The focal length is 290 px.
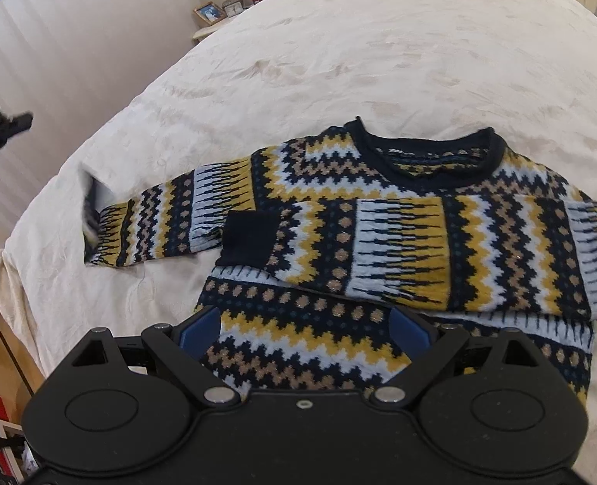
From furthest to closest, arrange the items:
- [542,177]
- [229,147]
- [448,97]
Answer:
[229,147] > [448,97] > [542,177]

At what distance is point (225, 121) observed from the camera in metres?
0.47

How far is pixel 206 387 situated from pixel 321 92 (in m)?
0.46

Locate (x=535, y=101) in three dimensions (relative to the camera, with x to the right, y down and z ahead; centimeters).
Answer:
(34.3, -21.1, 28.6)

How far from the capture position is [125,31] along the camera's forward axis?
3.574 feet

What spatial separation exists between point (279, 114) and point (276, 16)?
0.66 meters

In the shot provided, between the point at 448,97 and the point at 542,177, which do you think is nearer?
the point at 542,177

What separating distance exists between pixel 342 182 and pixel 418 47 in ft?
1.26

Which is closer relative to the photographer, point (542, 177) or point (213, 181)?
point (542, 177)

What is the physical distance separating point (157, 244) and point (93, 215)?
21.4 cm

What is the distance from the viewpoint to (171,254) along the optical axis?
33.8 cm

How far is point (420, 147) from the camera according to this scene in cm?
31.1

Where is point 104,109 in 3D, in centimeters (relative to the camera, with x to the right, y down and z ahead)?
(-104.2, -71.9, 120.0)

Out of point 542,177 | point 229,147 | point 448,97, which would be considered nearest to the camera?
point 542,177

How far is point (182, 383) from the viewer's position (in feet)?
0.20

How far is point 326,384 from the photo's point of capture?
7.87 inches

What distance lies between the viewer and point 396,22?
0.54 meters

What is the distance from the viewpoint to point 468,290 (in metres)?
0.20

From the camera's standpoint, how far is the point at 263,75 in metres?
0.52

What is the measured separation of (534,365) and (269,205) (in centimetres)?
29.7

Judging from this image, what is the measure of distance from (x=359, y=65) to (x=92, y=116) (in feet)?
4.70

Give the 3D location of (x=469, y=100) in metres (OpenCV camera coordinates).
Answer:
(0.235, -0.201, 0.323)

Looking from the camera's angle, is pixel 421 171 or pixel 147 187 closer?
pixel 421 171
